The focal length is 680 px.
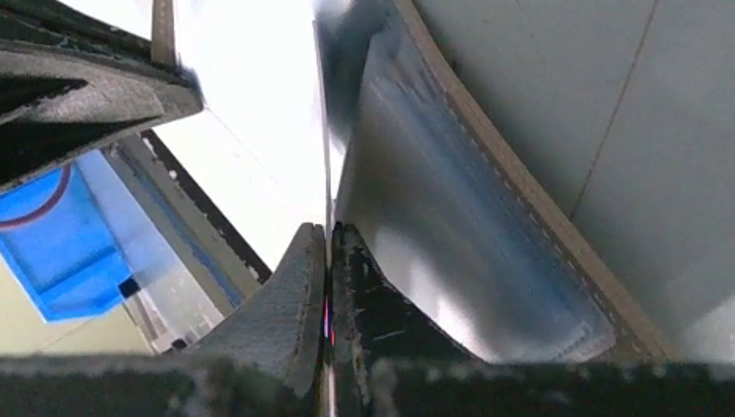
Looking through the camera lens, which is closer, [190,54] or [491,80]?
[491,80]

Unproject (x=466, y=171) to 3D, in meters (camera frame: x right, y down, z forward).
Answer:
(0.018, -0.007, 0.125)

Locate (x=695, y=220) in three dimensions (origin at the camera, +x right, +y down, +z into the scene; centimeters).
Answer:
(4.7, 0.2, 9.9)

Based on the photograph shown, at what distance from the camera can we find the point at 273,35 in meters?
0.157

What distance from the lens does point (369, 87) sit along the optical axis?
0.135 m

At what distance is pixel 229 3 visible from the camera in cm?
16.5

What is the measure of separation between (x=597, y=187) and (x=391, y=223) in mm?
54

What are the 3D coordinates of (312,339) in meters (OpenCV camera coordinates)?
(-0.007, 0.017, 0.088)

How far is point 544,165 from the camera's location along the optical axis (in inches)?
4.64

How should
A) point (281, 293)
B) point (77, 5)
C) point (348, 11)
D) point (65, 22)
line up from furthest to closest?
point (77, 5), point (65, 22), point (348, 11), point (281, 293)

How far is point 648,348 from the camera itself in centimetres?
11.5

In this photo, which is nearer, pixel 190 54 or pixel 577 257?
pixel 577 257

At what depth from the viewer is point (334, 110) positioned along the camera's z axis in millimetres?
150

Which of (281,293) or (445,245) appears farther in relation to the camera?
(445,245)

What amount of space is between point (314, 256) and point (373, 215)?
0.039 m

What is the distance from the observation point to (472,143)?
12.1 cm

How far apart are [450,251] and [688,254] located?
49 millimetres

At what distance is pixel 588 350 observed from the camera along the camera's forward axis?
125 millimetres

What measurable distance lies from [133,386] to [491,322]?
116 mm

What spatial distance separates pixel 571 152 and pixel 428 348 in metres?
0.046

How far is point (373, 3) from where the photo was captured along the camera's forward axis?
123 mm

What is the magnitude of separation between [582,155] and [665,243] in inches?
0.71

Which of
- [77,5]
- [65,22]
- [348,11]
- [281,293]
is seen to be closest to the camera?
[281,293]
